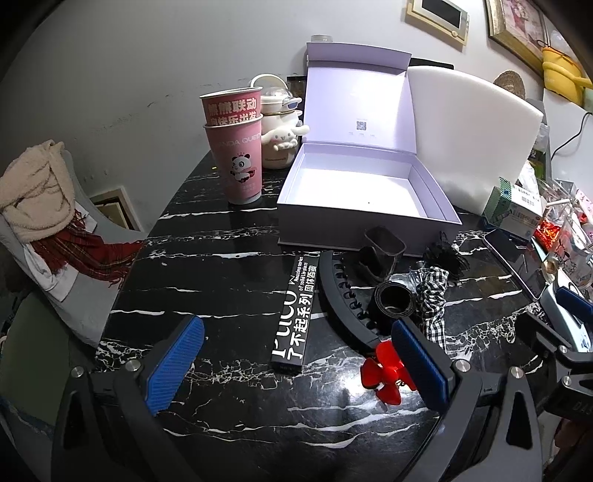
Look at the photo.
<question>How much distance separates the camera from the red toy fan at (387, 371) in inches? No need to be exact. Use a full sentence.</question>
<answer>Relative to the camera, the red toy fan at (387, 371) sits at a depth of 6 inches.</answer>
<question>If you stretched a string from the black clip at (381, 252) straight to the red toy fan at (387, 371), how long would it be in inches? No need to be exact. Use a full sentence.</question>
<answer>Measured point to point, the black clip at (381, 252) and the red toy fan at (387, 371) are 4 inches apart.</answer>
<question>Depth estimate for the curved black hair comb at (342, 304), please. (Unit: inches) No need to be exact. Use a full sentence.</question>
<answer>The range from the camera to the curved black hair comb at (342, 304) is 8 inches.</answer>
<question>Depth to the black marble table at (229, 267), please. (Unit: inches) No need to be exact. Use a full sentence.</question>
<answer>The camera is separated from the black marble table at (229, 267) by 10 inches.</answer>
